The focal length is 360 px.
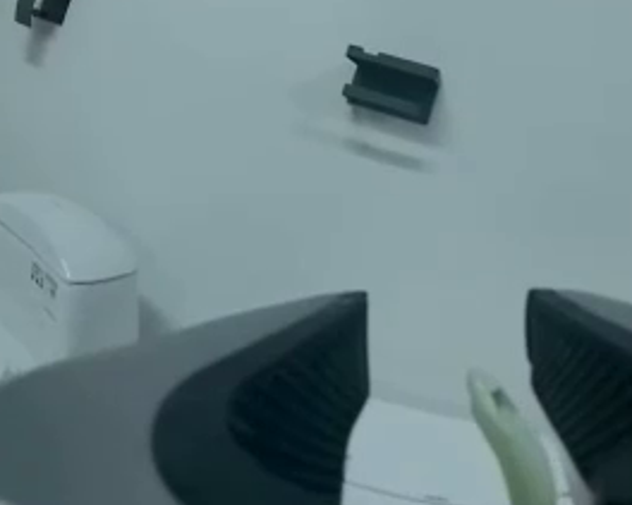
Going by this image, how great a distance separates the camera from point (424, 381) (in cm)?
77.3

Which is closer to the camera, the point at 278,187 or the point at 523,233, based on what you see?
the point at 523,233

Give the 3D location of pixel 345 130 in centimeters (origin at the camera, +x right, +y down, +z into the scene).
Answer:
(5.1, -23.6, 69.2)

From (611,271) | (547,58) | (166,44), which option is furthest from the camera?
(166,44)

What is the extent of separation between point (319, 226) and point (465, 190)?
302mm

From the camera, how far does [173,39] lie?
79.1 centimetres

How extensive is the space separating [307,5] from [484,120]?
0.450 m

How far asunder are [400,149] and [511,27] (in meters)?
0.332

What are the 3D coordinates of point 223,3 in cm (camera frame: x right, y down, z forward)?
(-25.0, -53.8, 72.3)

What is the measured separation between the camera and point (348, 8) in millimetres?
624

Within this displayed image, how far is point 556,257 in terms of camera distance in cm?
61.1

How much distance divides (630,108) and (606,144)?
0.092 metres

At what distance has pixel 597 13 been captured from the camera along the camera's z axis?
44.0cm

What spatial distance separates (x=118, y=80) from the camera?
87.9 centimetres

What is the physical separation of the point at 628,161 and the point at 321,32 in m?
0.687

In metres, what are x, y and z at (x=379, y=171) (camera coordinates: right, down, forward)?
(0.118, -0.154, 0.689)

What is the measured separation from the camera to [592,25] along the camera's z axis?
0.452 m

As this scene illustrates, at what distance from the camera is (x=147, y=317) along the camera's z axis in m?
1.000

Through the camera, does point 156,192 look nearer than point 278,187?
No

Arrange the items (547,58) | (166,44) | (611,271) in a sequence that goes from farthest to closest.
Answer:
(166,44)
(611,271)
(547,58)

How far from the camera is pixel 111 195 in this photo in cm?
95.8

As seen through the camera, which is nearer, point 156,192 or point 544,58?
point 544,58

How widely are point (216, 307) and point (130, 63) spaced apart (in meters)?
0.629
